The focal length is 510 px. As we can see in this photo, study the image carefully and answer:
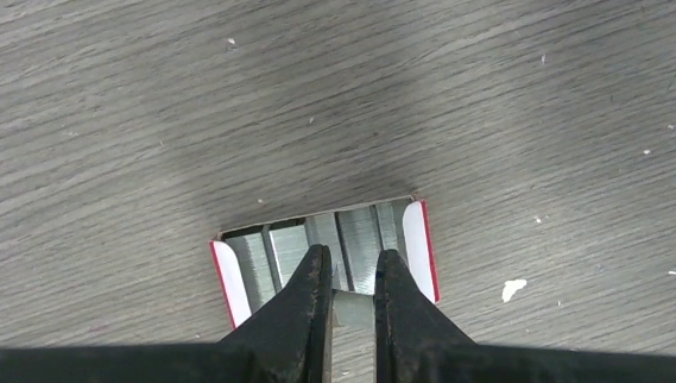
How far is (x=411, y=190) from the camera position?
0.585 ft

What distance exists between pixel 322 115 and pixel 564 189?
0.090 meters

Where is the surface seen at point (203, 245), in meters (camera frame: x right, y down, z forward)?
(-0.047, 0.019, 0.181)

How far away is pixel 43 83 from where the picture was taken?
0.168 meters

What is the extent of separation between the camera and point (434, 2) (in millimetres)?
165

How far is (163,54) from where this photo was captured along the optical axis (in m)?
0.167

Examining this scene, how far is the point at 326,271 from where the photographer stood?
0.123 metres

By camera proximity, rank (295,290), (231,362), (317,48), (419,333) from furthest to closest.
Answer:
(317,48)
(295,290)
(419,333)
(231,362)

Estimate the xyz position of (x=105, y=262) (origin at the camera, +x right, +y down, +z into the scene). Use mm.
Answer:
(-81, 25, 181)

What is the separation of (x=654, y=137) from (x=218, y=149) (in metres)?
0.151

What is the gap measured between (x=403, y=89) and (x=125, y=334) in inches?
5.20

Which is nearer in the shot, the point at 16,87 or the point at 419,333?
the point at 419,333

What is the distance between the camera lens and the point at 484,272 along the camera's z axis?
18.6 cm

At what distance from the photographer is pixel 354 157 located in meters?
0.175

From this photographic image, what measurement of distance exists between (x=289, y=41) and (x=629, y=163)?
126mm

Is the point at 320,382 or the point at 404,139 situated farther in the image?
the point at 404,139

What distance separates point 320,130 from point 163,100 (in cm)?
5.2

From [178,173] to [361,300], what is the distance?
0.075 meters

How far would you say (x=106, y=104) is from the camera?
17.0 centimetres

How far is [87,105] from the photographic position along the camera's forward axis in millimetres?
170

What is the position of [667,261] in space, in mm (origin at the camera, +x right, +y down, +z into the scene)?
(124, 26, 186)

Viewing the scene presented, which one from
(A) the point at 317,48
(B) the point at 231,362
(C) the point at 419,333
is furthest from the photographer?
(A) the point at 317,48
